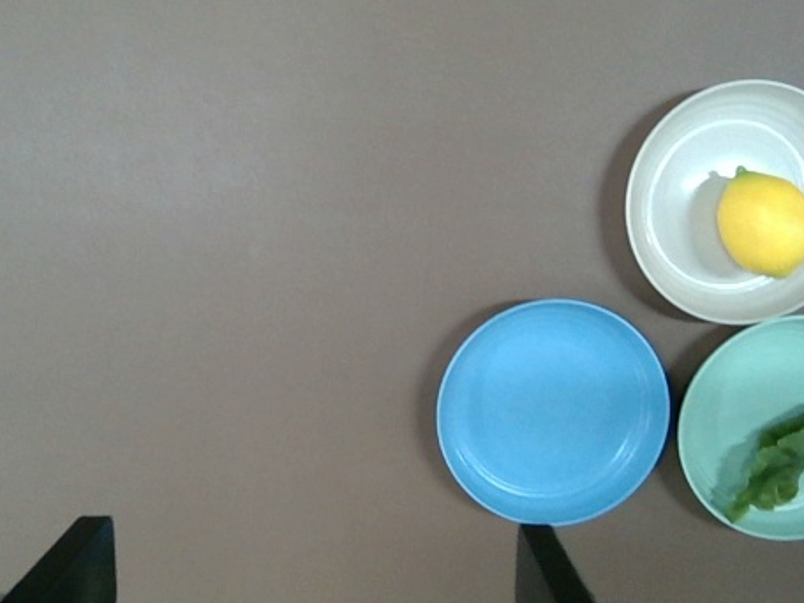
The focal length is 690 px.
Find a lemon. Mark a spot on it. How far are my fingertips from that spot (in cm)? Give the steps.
Where the fingertips would meet: pixel (317, 556), depth ≈ 16.4 cm
Lemon: pixel (767, 221), depth ≈ 51.8 cm
Ahead = object depth - fingertip depth = 51.8 - 16.4 = 35.4 cm
Right of the fingertips ≈ 32.2 cm
Down from the fingertips ≈ -12.1 cm
Straight-line distance = √(ahead² + right² + down²) = √(35.4² + 32.2² + (-12.1)²) = 49.4 cm
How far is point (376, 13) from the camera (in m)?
0.56
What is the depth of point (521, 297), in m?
0.59
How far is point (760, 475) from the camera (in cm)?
58.7
